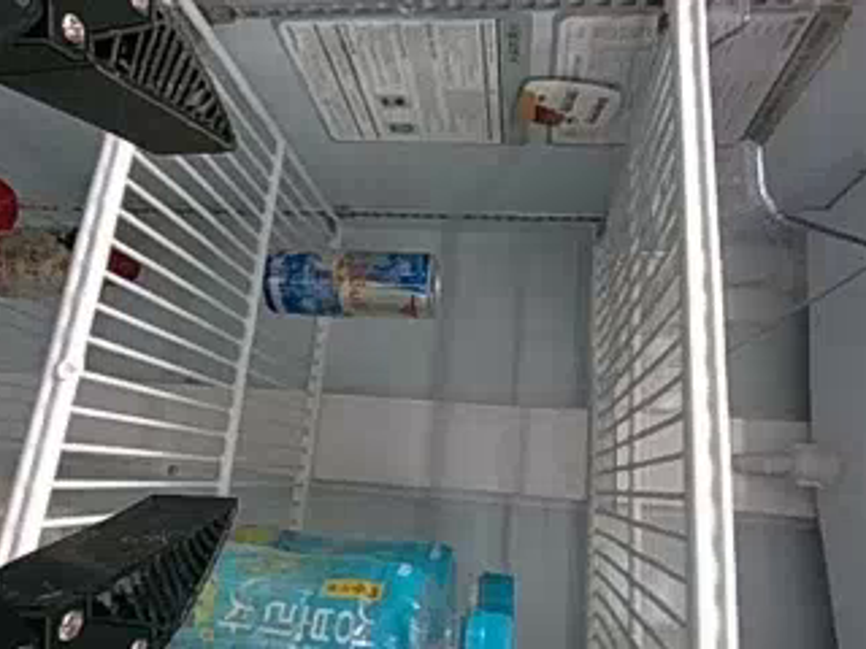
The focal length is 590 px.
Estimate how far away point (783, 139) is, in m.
0.443
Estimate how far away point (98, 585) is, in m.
0.121
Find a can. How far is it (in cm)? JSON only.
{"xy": [347, 285], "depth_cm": 44.4}
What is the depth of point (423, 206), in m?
0.598
